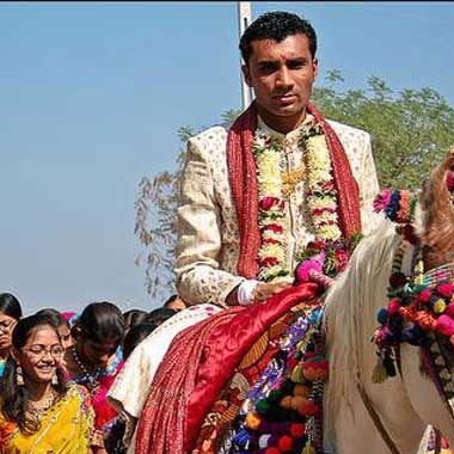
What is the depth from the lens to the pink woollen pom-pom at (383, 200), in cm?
425.8
